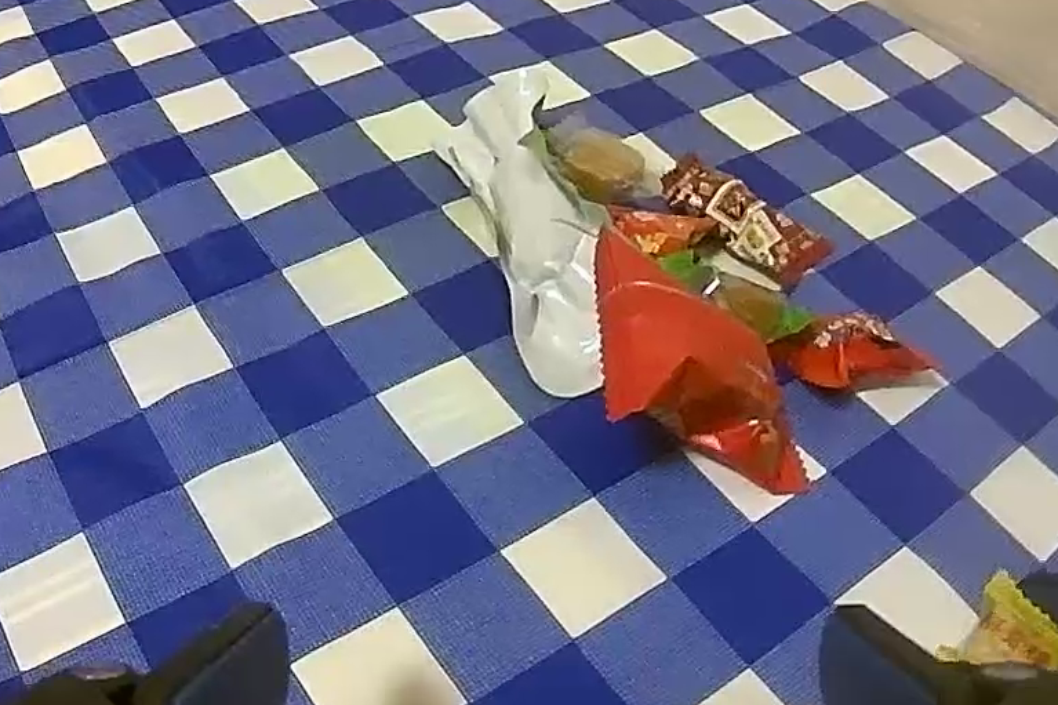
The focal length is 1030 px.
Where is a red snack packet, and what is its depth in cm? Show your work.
Position in the image: (687, 364)
Edges: (659, 420), (733, 316)
Size in the image = √((733 - 659)² + (420 - 316)²) = 128 px
Real size ≈ 3.0 cm
Depth = focal length × real size / size in the image = 1030 × 3.0 / 128 = 24.1 cm
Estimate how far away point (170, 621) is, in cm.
21.0
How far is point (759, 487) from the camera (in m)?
0.250
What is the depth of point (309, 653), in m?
0.209
